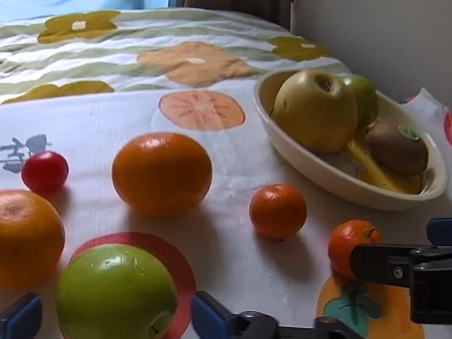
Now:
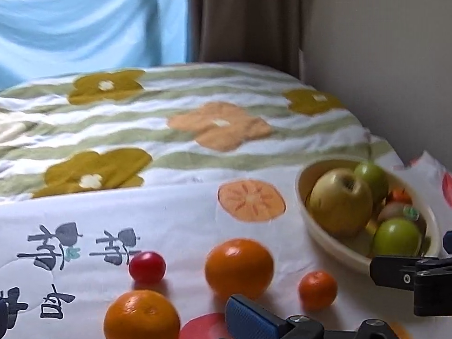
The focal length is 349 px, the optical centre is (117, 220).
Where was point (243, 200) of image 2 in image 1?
[190, 108]
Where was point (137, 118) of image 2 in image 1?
[105, 54]
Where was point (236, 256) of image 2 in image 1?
[153, 149]
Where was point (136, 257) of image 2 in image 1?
[32, 158]
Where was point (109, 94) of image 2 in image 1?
[81, 33]
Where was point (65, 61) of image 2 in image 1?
[42, 5]
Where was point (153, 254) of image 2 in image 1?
[53, 154]
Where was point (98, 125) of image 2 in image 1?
[63, 61]
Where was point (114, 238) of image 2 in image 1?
[22, 144]
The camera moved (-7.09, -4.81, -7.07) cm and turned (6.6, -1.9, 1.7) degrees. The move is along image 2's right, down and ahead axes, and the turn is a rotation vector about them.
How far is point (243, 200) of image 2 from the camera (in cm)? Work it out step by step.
In image 1: (190, 108)
Lens distortion: too large to triangulate
Depth by eye ≈ 39.1 cm
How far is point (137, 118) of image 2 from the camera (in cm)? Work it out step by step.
In image 1: (105, 54)
Lens distortion: too large to triangulate
Depth by eye ≈ 95.7 cm
